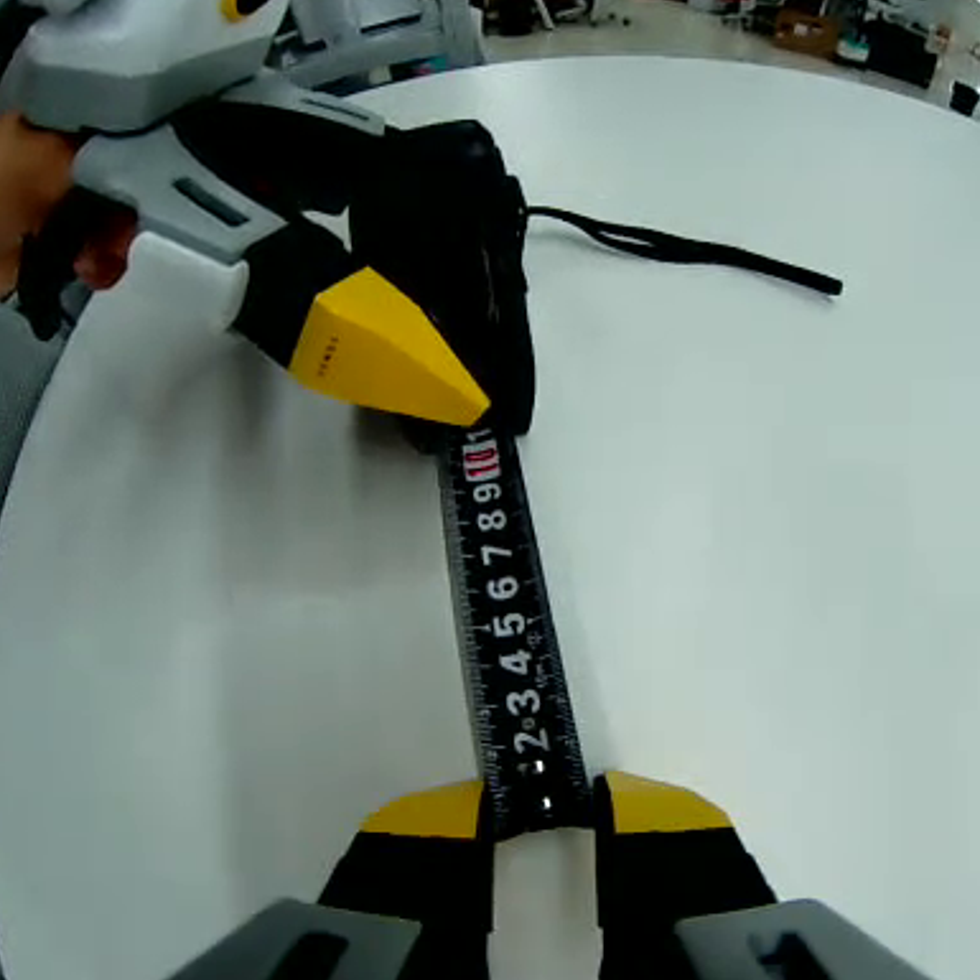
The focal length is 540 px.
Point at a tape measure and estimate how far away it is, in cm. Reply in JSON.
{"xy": [528, 747], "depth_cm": 11.1}
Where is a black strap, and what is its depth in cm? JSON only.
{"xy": [635, 240], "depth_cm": 21.0}
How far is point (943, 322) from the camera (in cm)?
19.1
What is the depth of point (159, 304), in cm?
22.8
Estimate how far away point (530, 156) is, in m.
0.26
